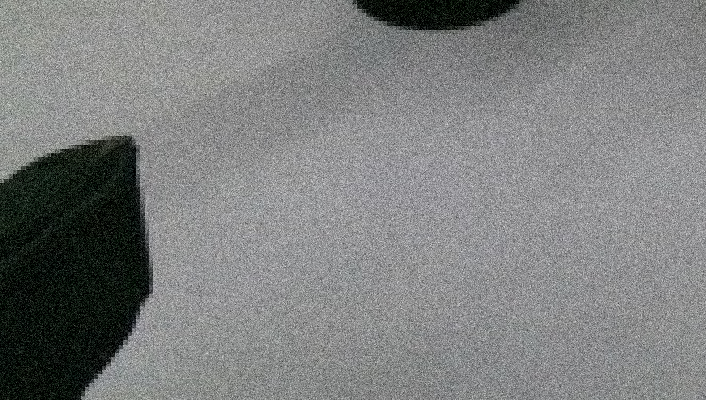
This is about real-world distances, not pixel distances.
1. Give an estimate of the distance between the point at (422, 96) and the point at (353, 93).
2.7 centimetres
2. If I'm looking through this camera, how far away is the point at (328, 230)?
20.8 centimetres
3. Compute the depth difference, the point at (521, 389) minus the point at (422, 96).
-7.6 centimetres
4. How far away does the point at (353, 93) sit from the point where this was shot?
24.8 centimetres
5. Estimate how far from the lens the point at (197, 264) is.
20.6 centimetres
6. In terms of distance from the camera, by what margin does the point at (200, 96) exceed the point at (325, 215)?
4.7 centimetres
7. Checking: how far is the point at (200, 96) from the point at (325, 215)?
8.1 centimetres
